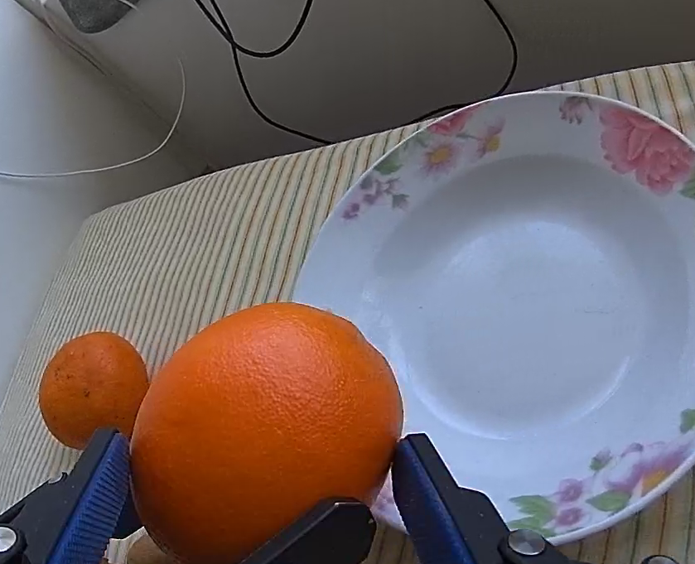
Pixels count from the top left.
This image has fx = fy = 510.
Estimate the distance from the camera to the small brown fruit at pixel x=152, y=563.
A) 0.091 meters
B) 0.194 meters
B)
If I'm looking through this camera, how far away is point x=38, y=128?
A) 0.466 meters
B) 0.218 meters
A)
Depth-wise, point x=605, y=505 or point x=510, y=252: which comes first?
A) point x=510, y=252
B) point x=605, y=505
B)
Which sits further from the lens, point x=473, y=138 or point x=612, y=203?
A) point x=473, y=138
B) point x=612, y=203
A)
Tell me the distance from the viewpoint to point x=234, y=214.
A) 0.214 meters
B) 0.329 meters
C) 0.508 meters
B)
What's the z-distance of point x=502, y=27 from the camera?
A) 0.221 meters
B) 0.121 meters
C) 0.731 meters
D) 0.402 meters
D)
